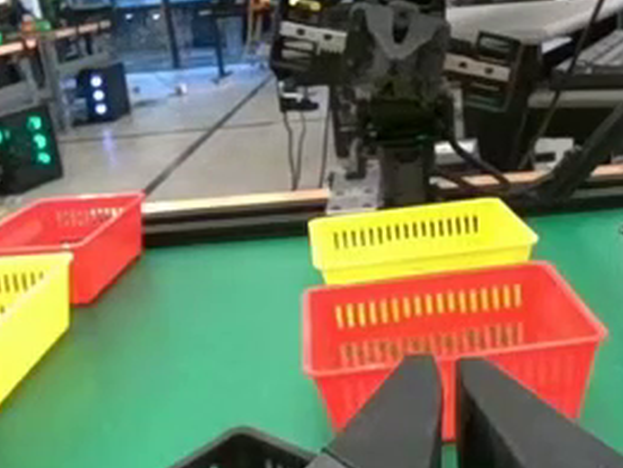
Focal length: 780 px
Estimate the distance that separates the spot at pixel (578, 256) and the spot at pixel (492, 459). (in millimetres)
Around 582 mm
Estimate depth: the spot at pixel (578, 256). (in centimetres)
Around 62.4 cm
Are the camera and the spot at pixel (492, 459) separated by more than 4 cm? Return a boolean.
True
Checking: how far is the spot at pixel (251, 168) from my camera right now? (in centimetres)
Around 423.4 cm
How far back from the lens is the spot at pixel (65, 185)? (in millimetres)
Around 4481 mm
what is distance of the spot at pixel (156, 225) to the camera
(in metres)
Around 0.808 m
